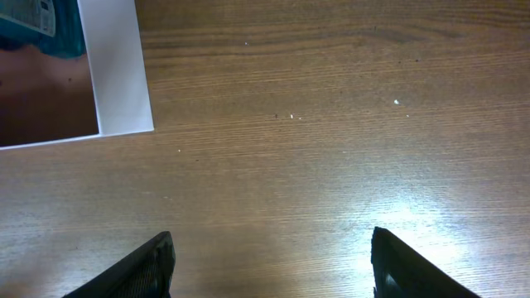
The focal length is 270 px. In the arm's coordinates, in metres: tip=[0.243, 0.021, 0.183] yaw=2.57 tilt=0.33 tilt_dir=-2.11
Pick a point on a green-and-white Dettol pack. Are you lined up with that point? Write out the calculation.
Green-and-white Dettol pack: pixel (39, 21)
Going straight down, the gripper lands at: (265, 163)
Gap right in the image ≈ -0.190 m
Gap up in the image ≈ 0.127 m
Image right, in the arm's axes = (cos(yaw), sin(yaw)) = (cos(2.57), sin(2.57)) = (-0.841, 0.541)
Image up, in the arm's axes = (-sin(yaw), cos(yaw)) = (-0.541, -0.841)
Move = gap right × image right + gap up × image up = -0.190 × (-0.841, 0.541) + 0.127 × (-0.541, -0.841) = (0.091, -0.210) m
New position = tip + move = (0.243, 0.021) + (0.091, -0.210) = (0.334, -0.189) m
Length of the move = √(0.091² + (-0.210)²) = 0.229 m
Lined up (within 0.02 m)? 0.229 ≥ 0.02, so no
